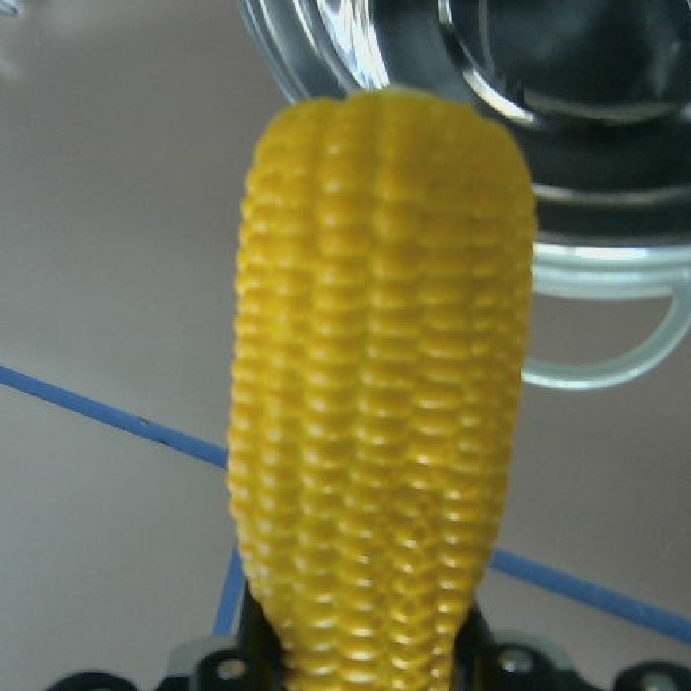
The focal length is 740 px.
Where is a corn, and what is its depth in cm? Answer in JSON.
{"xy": [386, 281], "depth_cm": 10.8}
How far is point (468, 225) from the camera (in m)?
0.109
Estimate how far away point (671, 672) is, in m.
0.105
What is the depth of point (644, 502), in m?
0.307
